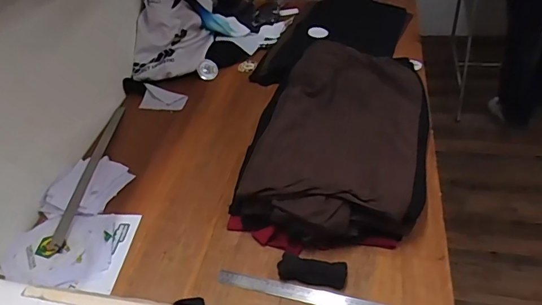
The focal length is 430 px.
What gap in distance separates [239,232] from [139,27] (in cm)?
80.1

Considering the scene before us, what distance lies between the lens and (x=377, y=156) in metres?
0.919

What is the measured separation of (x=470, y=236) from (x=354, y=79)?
1.050m

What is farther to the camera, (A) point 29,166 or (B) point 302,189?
(A) point 29,166

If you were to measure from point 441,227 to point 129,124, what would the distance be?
2.848 feet

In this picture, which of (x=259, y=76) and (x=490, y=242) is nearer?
(x=259, y=76)

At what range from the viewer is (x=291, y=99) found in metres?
1.049

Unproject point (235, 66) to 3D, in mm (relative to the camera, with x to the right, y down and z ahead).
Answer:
(-113, -269, 1357)

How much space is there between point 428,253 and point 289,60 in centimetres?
68.8

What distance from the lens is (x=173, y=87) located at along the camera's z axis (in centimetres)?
131.0

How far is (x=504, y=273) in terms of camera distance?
1.636 meters

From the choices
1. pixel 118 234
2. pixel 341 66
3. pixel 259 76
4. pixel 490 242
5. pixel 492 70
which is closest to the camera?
pixel 118 234

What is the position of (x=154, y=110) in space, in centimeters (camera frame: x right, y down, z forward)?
(-34.1, -12.2, 126.9)

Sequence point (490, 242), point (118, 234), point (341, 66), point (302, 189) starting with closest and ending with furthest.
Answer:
point (302, 189)
point (118, 234)
point (341, 66)
point (490, 242)

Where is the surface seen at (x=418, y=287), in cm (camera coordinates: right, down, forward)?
(26.9, 24.6, 78.8)

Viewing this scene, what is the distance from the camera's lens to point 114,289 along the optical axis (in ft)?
2.781

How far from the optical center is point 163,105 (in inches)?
49.83

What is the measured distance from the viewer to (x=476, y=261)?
5.480 feet

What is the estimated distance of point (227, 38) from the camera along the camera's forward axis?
1.380 meters

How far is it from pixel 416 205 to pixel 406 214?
0.168ft

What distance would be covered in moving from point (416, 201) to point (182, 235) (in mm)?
483

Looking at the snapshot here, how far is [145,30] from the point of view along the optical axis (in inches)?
53.38

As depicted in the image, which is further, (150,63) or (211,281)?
(150,63)
